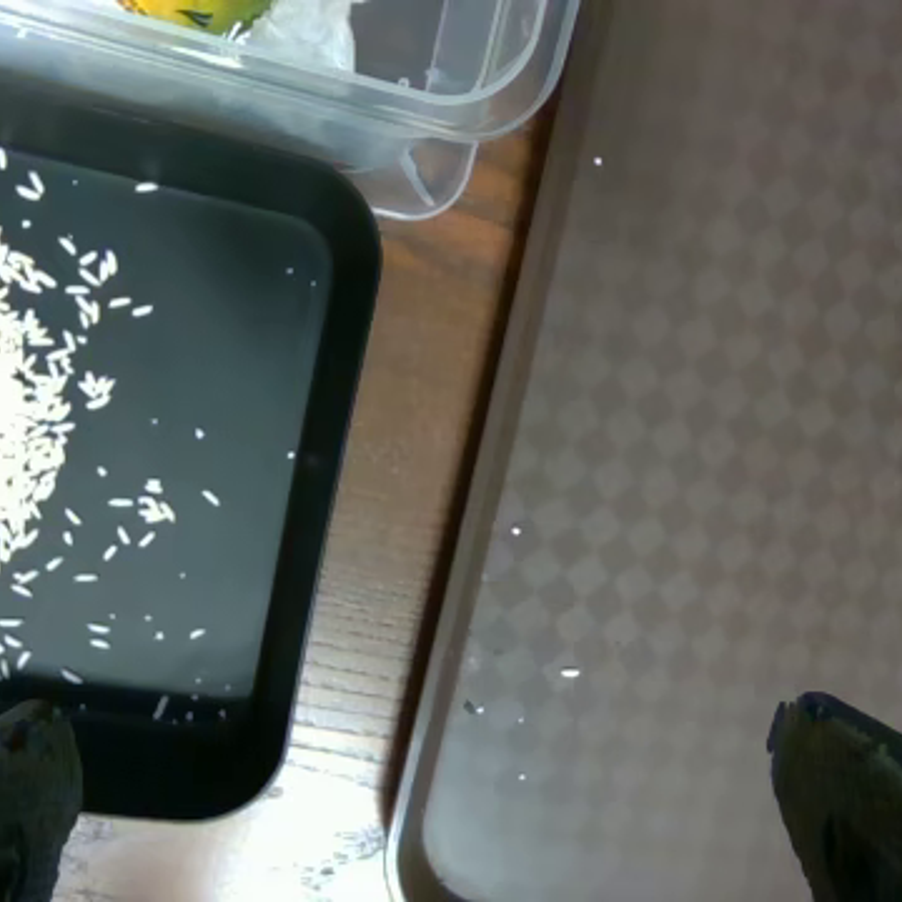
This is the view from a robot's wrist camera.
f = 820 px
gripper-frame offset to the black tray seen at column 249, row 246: 5.2 centimetres to the left, 1.9 centimetres up and 18.0 centimetres forward
